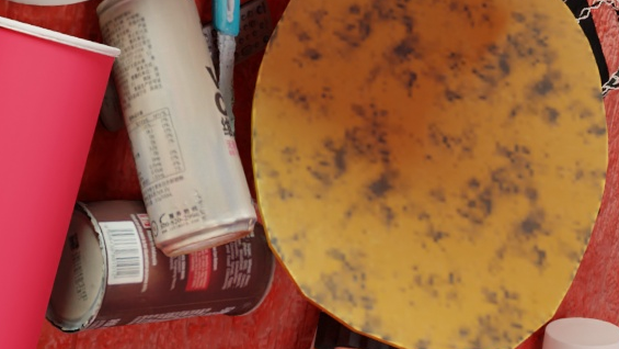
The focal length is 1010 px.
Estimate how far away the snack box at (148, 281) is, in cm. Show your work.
Endpoints: (56, 272), (276, 262)
Physical size ≈ 12.3 cm
Size in the image = √((276 − 56)² + (272 − 262)²) = 220 px
Distance from the camera = focal length × physical size / size in the image = 1010 × 12.3 / 220 = 56.5 cm
